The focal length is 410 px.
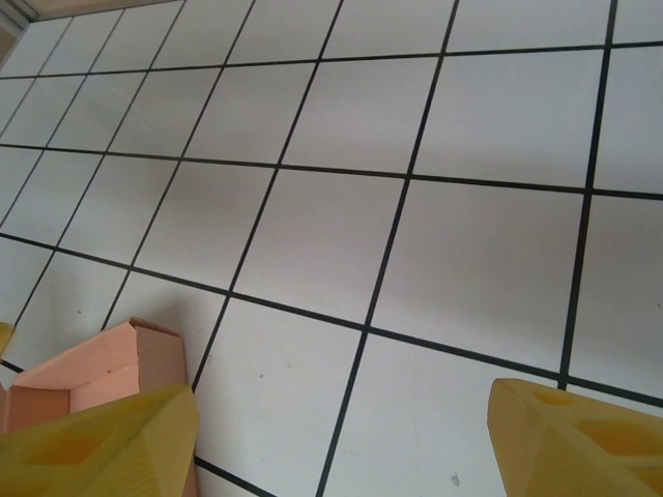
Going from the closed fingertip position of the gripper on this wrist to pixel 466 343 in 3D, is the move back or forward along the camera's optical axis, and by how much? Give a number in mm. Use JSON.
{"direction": "forward", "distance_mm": 118}

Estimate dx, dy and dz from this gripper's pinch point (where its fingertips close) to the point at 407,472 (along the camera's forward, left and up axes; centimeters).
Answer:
(10.5, -3.5, -7.3)

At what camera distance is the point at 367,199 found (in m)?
0.27

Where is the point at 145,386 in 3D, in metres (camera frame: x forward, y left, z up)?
(0.228, 0.104, -0.075)

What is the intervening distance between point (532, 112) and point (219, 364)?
0.25m

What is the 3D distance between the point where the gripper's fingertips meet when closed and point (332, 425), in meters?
0.14

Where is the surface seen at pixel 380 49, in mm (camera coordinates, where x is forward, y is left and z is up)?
(311, -38, 156)

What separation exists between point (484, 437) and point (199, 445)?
16.2 centimetres

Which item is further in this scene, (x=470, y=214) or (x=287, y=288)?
(x=287, y=288)

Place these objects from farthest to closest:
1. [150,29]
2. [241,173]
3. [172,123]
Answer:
[150,29] > [172,123] > [241,173]

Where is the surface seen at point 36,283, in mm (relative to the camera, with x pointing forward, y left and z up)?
(355, 258, -27)

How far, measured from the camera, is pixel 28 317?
0.34 m

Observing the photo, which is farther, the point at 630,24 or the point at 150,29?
the point at 150,29

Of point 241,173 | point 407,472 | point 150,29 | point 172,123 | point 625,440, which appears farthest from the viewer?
point 150,29

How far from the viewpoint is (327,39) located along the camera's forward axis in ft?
1.11

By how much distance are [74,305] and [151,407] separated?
0.994ft

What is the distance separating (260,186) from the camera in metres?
0.30

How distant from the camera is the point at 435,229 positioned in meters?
0.24

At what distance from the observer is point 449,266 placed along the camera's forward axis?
0.23 metres

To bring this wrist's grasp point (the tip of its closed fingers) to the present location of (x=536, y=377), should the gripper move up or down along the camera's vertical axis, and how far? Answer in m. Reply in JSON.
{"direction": "down", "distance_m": 0.025}

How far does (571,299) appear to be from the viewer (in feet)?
0.66

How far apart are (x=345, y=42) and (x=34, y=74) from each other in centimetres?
42.8

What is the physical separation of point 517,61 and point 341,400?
0.24m

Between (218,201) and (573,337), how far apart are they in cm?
24.7

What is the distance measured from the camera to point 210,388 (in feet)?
0.83

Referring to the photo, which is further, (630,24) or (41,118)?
(41,118)

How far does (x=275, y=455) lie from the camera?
22.5 centimetres
